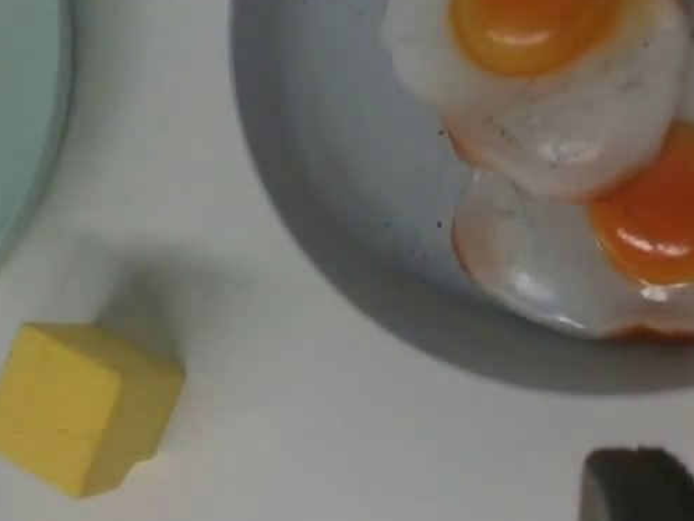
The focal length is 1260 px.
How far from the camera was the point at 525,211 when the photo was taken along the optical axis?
1.022 ft

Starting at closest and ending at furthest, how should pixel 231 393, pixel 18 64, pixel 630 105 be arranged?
pixel 630 105, pixel 231 393, pixel 18 64

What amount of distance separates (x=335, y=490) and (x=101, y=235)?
0.100 meters

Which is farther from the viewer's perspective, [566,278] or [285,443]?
[285,443]

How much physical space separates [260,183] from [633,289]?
9.5cm

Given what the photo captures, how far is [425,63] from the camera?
0.313 metres

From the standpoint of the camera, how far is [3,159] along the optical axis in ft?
1.223

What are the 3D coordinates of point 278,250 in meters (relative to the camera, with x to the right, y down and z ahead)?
(-0.019, -0.003, 0.344)

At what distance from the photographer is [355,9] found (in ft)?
1.100

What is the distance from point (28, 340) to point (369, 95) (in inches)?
4.33

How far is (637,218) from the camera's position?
29.9 centimetres

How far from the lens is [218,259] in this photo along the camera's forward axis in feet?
1.146

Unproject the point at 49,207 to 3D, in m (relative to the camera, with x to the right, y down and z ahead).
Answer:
(-0.088, -0.016, 0.369)

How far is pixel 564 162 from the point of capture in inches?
11.73

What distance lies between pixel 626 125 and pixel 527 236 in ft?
0.121

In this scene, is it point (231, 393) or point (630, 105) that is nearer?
point (630, 105)

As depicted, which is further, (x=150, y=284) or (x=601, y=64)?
(x=150, y=284)

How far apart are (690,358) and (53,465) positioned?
0.520ft

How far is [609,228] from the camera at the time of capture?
303 millimetres

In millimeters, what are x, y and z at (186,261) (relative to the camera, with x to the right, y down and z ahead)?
(-45, 0, 353)

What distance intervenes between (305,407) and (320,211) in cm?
5.3

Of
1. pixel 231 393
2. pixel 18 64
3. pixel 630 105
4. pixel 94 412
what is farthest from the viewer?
pixel 18 64

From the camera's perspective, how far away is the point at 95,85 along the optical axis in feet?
1.202
